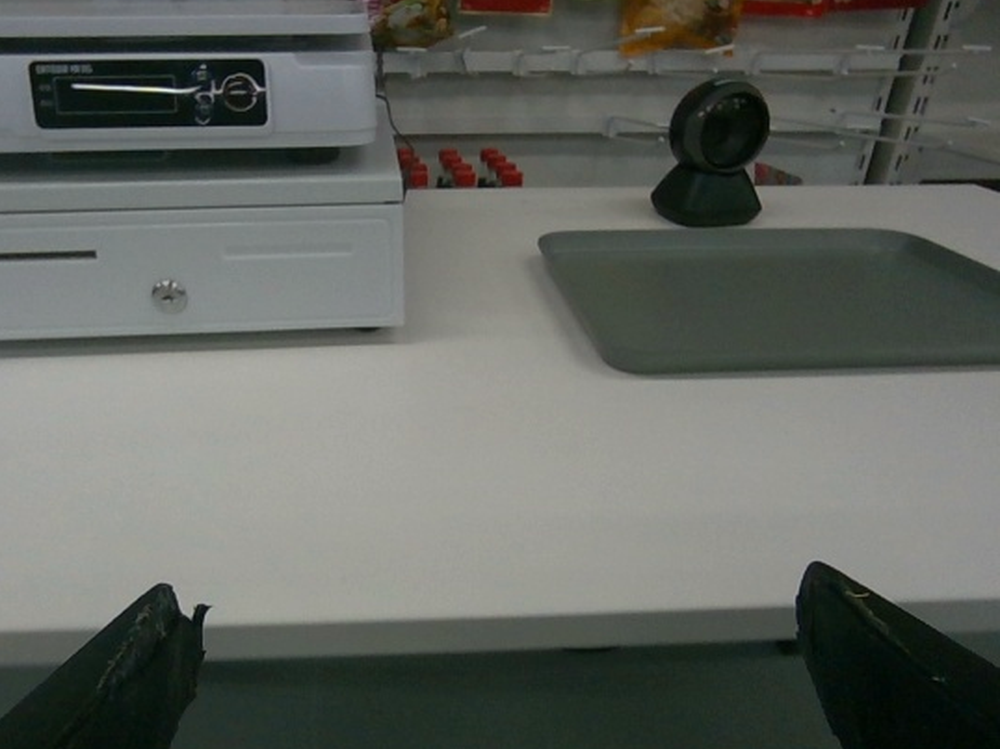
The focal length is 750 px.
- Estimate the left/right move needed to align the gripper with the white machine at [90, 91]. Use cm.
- 19.6cm left.
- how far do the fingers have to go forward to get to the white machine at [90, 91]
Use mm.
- 400mm.
